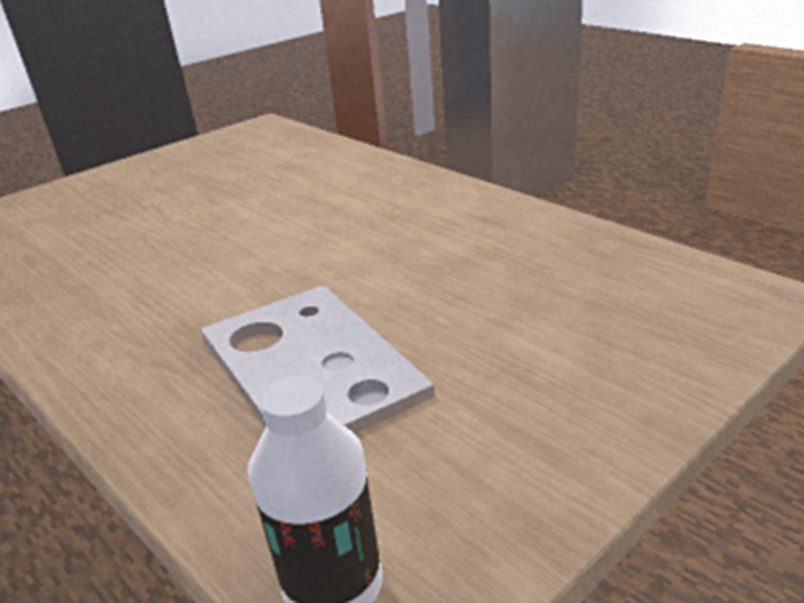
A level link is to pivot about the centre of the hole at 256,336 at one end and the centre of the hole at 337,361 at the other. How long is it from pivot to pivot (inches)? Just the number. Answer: 3.4
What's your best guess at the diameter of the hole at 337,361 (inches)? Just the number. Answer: 1.0
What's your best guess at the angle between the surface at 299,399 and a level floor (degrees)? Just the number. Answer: 1
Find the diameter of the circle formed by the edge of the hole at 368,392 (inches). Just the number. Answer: 1.3
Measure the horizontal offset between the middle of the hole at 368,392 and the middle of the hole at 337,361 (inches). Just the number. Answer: 2.0
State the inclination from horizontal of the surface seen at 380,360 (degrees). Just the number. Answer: 0
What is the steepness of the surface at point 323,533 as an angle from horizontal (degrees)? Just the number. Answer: 90
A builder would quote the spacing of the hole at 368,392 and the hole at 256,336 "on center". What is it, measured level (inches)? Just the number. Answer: 5.2
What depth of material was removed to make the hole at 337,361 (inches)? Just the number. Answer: 0.2
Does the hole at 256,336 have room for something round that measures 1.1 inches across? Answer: yes
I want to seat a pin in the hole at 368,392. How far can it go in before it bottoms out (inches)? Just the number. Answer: 0.4
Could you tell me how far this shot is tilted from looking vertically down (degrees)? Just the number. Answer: 59
